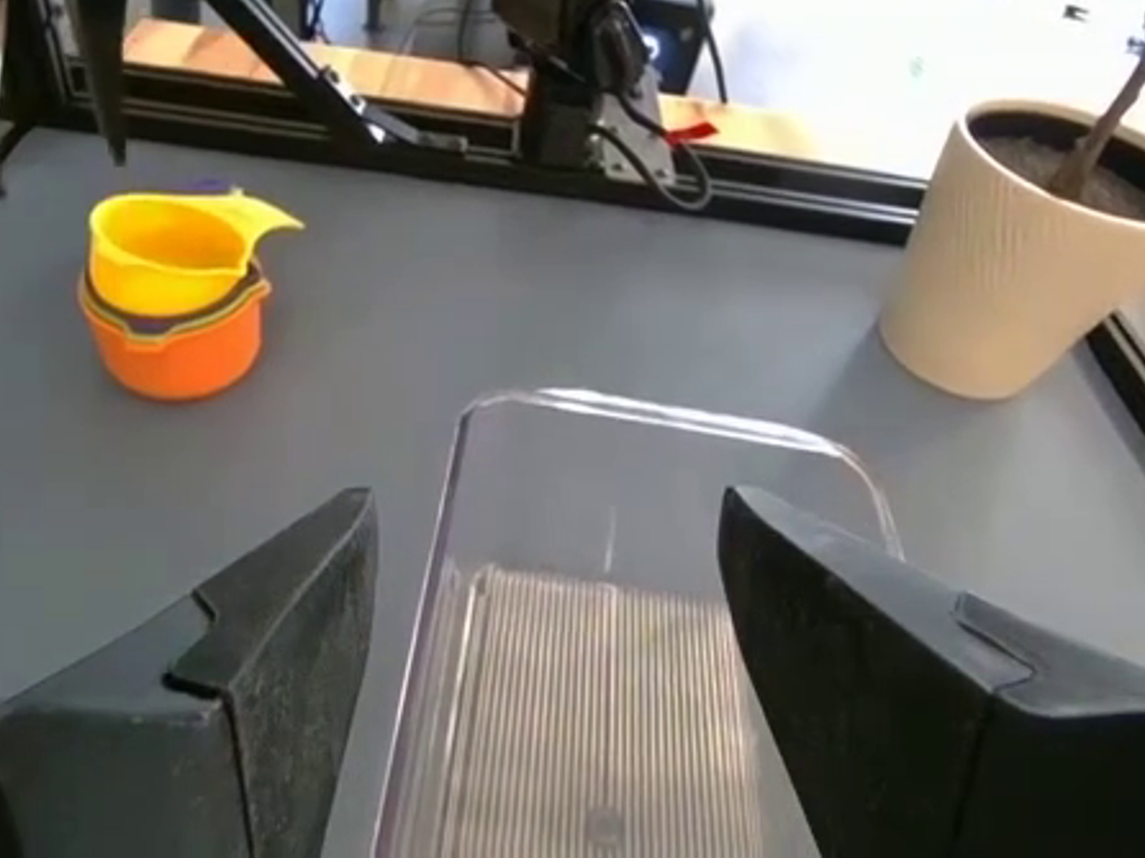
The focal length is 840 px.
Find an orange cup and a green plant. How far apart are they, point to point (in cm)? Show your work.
Orange cup: at (178, 355), depth ≈ 39.5 cm
Green plant: at (1069, 181), depth ≈ 44.1 cm
Difference in the image plane ≈ 46.6 cm
Depth difference = 44.1 - 39.5 = 4.6 cm
Straight-line distance = sqrt(difference in the image plane^2 + depth difference^2) = sqrt(46.6^2 + 4.6^2) = 46.8 cm
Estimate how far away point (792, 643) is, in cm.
8.7
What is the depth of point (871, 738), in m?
0.07
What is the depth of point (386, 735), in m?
0.32
